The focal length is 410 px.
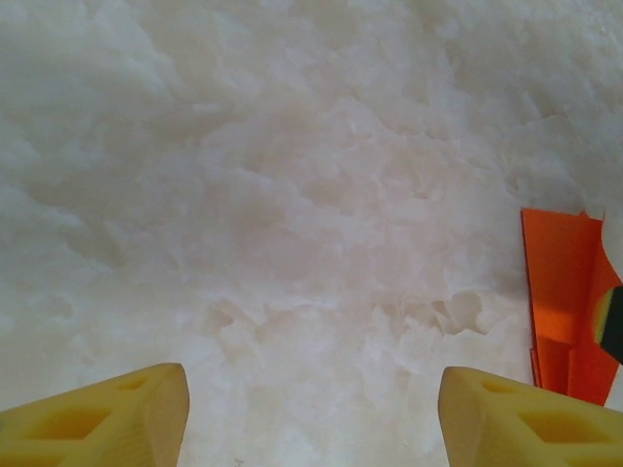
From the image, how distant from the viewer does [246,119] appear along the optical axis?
0.222 metres

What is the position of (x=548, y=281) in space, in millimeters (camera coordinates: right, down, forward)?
(168, 34, 290)

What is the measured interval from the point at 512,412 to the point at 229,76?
207 mm

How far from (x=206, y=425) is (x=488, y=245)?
206mm

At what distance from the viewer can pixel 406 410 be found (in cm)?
22.8

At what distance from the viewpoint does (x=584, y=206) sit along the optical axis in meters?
0.328

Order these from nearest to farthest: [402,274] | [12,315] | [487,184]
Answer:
[12,315], [402,274], [487,184]

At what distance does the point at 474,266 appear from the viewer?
0.269 m

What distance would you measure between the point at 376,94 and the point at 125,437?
0.242 metres

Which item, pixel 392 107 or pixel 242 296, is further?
pixel 392 107

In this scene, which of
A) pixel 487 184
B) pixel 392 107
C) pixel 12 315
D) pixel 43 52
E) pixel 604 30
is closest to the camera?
pixel 12 315

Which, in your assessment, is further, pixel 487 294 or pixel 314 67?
pixel 487 294

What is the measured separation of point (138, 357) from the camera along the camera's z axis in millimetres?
179

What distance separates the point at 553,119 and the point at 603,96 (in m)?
0.083

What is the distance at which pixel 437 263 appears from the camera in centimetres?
25.6

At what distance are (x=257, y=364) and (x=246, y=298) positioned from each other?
0.106 feet

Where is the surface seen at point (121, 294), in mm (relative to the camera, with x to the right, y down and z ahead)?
(-84, 27, 181)

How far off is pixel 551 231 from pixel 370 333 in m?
0.171

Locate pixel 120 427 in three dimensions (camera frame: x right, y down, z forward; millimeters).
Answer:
(-30, 31, 64)

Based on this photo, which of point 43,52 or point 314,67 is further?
point 314,67

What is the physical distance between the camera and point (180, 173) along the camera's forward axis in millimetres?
202

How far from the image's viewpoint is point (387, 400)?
0.737 feet

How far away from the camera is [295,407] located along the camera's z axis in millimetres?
203
